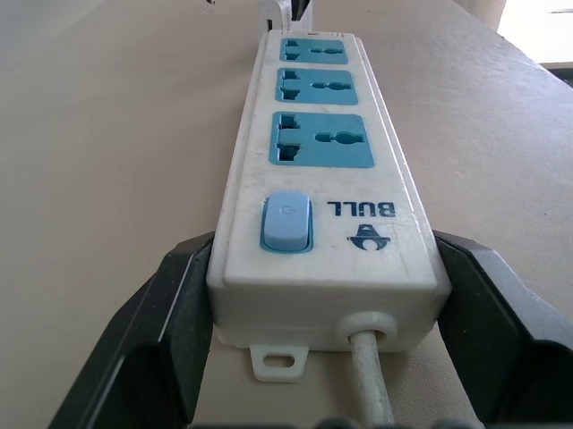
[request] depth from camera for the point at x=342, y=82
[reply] About 15.0 cm.
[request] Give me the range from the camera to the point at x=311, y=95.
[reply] About 14.1 cm.
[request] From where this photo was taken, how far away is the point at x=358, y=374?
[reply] About 8.2 cm.
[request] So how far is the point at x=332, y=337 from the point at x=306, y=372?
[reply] About 1.3 cm.
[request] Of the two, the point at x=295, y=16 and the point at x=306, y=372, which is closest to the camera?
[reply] The point at x=306, y=372.
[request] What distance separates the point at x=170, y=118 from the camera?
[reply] About 18.8 cm.
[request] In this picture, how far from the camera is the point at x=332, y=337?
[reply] About 9.2 cm.
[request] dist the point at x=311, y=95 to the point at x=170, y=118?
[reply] About 8.6 cm.
